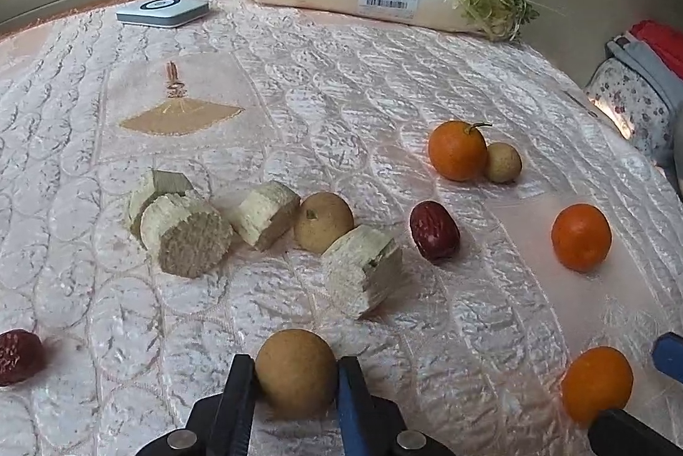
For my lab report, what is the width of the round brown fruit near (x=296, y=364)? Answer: about 2.4 centimetres
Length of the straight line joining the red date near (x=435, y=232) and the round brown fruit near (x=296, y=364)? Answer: about 8.4 centimetres
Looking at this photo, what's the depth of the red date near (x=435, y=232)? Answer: about 15.1 centimetres
